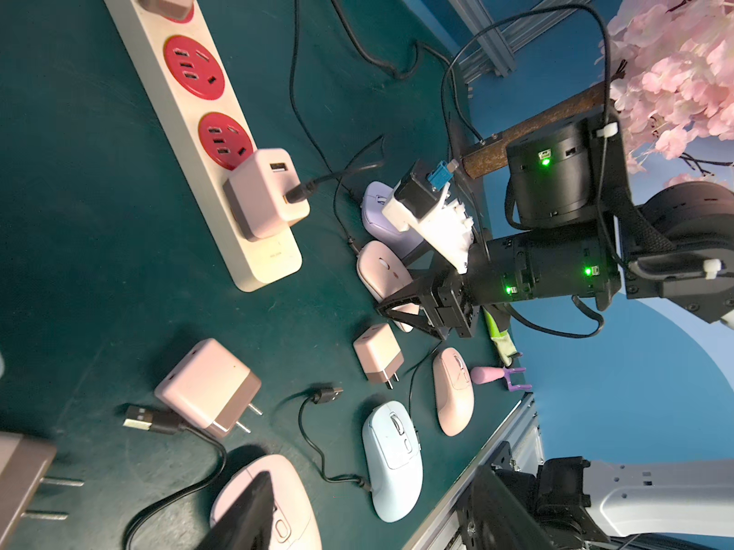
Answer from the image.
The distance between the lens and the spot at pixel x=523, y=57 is 0.667 m.
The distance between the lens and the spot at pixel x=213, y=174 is 0.205 m.
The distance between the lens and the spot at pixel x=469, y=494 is 0.396 m.
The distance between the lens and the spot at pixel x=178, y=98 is 0.200 m.
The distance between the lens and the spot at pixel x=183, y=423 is 0.178 m.
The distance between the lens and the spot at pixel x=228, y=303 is 0.223 m.
